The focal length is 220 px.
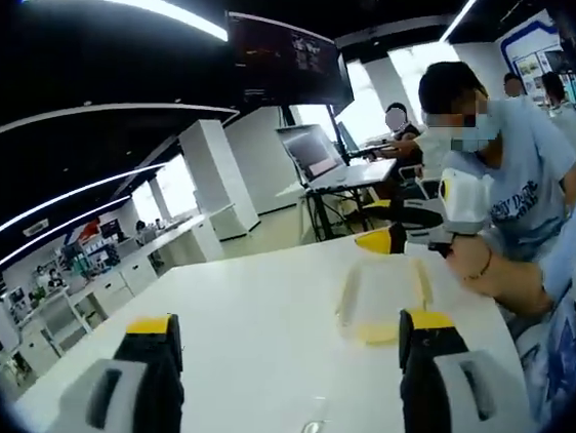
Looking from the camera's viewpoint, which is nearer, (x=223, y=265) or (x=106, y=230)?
(x=223, y=265)

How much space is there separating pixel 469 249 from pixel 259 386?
34.3 centimetres

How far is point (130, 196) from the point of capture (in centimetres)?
494.4

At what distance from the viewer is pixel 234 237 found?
434.5 centimetres

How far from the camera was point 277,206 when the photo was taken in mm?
5018

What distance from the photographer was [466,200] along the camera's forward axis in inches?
7.51

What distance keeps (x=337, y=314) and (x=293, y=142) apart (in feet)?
1.94

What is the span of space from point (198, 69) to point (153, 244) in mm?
2605

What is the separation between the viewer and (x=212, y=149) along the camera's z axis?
13.128 feet

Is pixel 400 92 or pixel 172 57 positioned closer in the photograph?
pixel 172 57

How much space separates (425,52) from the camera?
2.75 m

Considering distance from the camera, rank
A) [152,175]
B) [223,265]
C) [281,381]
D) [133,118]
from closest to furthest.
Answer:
1. [281,381]
2. [223,265]
3. [133,118]
4. [152,175]

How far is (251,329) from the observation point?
377 mm

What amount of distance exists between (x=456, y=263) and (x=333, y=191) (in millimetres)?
454

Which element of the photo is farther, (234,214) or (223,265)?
(234,214)

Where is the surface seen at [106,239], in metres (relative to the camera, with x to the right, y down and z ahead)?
(-3.989, 0.521, 3.478)

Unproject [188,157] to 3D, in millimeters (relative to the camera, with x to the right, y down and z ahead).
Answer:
(-2143, -1260, 4172)

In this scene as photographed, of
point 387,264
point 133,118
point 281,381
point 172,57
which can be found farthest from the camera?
point 133,118

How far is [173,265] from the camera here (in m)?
3.16

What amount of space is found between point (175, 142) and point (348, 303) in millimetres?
5214

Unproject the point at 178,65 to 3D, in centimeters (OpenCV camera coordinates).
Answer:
(-137.2, -189.7, 196.6)

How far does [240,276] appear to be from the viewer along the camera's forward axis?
64.5 centimetres

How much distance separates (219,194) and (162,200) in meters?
2.54
